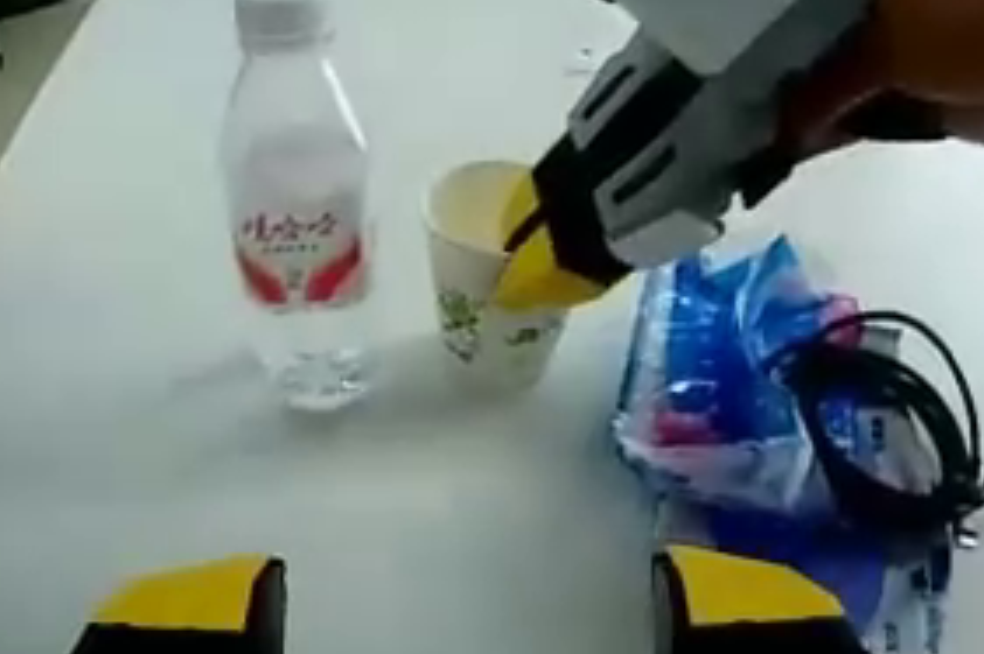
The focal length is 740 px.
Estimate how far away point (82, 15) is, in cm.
288.1
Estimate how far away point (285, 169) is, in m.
0.23
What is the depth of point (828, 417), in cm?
28.8
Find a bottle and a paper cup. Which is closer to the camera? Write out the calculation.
Bottle: pixel (295, 159), depth ≈ 23.5 cm
Paper cup: pixel (499, 347), depth ≈ 30.2 cm
Compare the depths: 23.5 < 30.2
Closer to the camera: bottle
